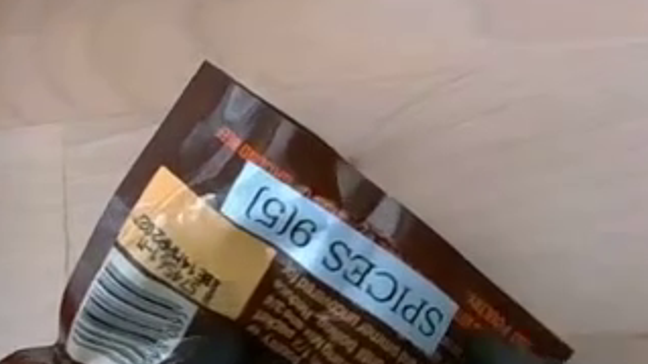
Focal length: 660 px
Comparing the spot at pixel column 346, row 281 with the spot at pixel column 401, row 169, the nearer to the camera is the spot at pixel column 346, row 281.
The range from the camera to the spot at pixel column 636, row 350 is 4.3 in.
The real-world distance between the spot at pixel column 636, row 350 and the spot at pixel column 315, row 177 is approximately 2.4 in.
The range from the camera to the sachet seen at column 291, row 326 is 4.0 in.
